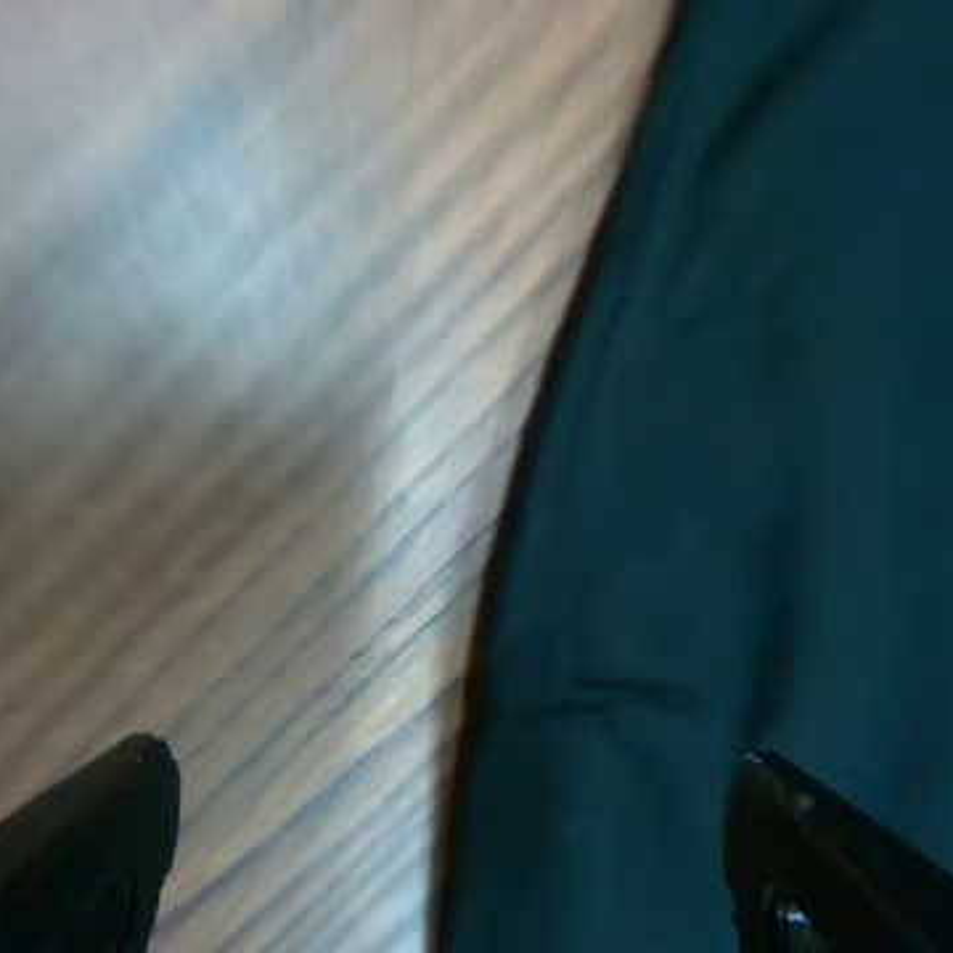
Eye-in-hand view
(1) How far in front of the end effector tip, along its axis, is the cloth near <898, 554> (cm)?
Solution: ~9.3 cm
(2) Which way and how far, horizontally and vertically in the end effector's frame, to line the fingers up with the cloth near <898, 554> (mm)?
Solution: 98 mm right, 27 mm down
